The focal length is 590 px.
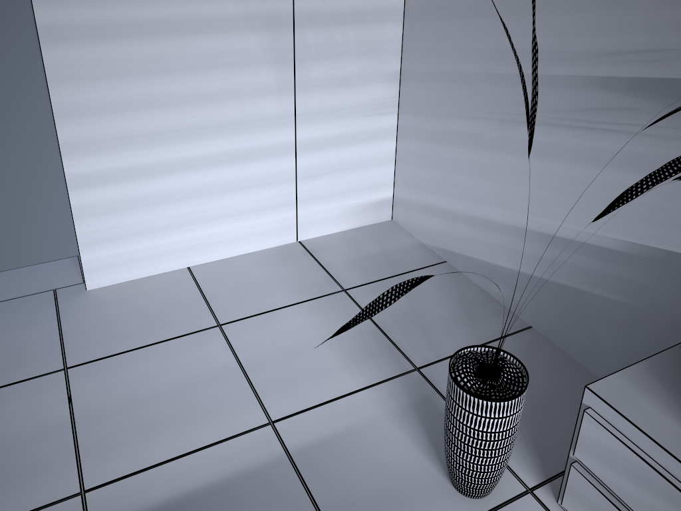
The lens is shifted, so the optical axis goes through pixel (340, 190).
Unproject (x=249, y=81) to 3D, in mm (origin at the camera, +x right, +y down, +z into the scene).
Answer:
(-423, -503, 2711)

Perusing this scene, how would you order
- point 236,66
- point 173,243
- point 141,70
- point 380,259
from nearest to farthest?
point 141,70
point 236,66
point 173,243
point 380,259

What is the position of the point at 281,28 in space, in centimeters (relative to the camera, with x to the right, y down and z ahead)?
(-27, -74, 269)

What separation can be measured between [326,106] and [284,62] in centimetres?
33

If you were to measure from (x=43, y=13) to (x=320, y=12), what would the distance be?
1172mm

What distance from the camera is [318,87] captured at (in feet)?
9.48

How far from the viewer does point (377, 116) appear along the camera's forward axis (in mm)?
3117

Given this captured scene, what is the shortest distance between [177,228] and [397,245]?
3.76 ft

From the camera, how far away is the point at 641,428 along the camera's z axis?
4.71 feet

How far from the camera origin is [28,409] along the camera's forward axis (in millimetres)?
2050

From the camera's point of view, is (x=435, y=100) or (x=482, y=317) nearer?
(x=482, y=317)

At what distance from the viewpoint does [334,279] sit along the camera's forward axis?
2.85 meters

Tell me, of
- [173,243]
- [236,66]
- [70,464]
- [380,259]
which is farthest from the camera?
[380,259]

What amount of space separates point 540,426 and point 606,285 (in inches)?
21.9

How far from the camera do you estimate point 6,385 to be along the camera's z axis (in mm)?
2157

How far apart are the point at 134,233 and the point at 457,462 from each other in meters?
1.76

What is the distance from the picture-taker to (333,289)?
9.07 ft

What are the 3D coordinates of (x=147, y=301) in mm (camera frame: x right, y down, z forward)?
(-872, 501, 2654)

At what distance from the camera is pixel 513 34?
2.32m

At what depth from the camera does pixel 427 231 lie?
312 cm

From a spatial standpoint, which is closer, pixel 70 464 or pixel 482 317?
pixel 70 464

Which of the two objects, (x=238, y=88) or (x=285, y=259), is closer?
(x=238, y=88)

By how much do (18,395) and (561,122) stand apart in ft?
7.27
